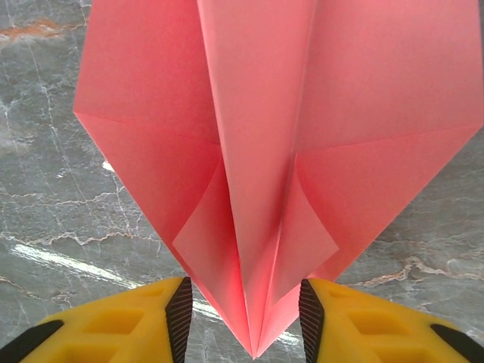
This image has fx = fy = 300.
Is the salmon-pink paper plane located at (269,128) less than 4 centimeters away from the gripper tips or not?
no

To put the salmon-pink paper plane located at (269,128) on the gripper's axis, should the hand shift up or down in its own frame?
up

